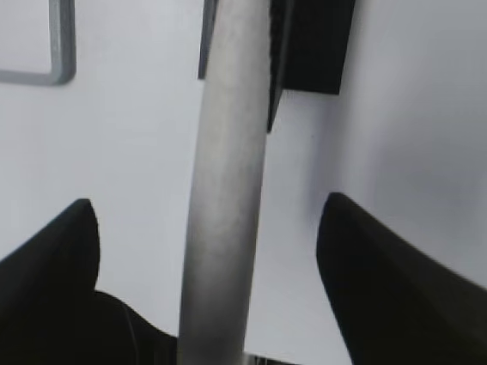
From what the wrist cam shows, up or down to be dead-on the knife @ (229, 124)?
Up
Forward distance along the approach axis, fingertips to the board @ (319, 30)?
12.5 cm
how far is the board @ (319, 30) off the gripper centerline, left or right?
Right 6.0 cm
